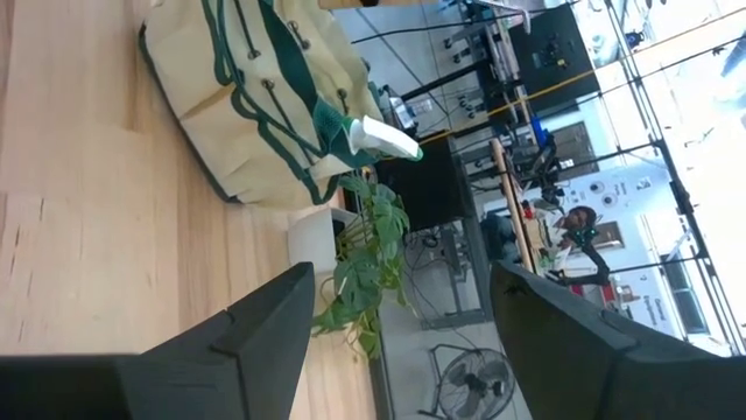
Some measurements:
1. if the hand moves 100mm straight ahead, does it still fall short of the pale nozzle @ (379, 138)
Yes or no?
yes
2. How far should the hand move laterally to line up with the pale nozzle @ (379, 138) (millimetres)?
3 left
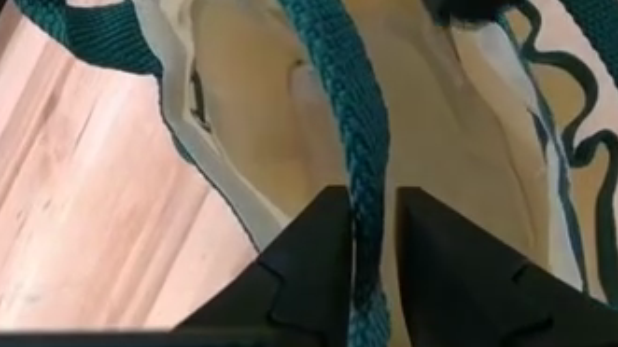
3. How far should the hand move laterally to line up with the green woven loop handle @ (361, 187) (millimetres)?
3 left
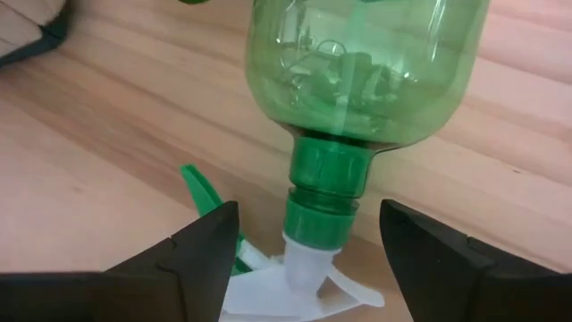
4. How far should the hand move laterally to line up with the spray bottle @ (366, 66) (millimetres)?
17 right
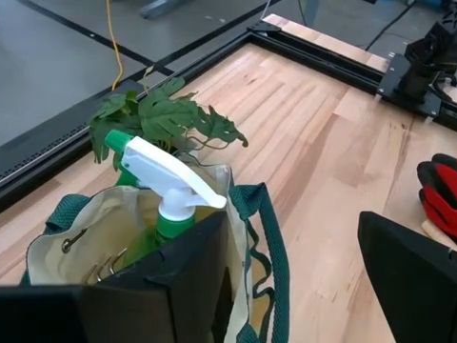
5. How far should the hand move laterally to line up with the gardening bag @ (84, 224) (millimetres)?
133 left
